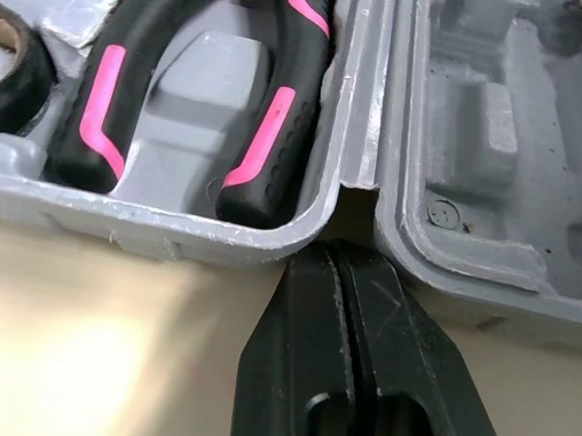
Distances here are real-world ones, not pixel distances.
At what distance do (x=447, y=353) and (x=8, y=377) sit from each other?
76 mm

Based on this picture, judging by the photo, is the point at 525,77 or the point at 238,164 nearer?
the point at 238,164

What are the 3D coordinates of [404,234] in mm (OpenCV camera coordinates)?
(20, 3, 78)

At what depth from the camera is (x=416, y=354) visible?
0.202 feet

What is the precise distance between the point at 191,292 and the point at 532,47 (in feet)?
0.402

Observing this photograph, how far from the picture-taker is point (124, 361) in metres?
0.084

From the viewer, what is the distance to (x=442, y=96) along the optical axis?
11.9 centimetres

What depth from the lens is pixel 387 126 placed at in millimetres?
89

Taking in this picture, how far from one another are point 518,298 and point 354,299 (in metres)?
0.029

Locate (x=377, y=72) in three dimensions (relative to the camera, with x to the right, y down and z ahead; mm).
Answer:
(19, -32, 98)

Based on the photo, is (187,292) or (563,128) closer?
(187,292)

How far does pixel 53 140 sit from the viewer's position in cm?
9.2

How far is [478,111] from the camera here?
110 millimetres

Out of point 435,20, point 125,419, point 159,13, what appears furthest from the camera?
point 435,20

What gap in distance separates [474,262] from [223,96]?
6.4 cm

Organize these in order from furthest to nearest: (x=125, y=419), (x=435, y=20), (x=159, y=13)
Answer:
(x=435, y=20) > (x=159, y=13) > (x=125, y=419)

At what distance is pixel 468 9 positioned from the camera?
125 millimetres

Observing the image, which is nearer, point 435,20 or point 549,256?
point 549,256

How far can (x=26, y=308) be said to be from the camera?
0.086 metres

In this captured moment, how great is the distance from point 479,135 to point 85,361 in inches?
3.85

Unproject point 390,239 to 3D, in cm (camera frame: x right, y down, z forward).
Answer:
(1.8, 0.4, 7.9)

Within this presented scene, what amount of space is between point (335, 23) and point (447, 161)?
4.5cm

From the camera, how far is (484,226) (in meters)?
0.102
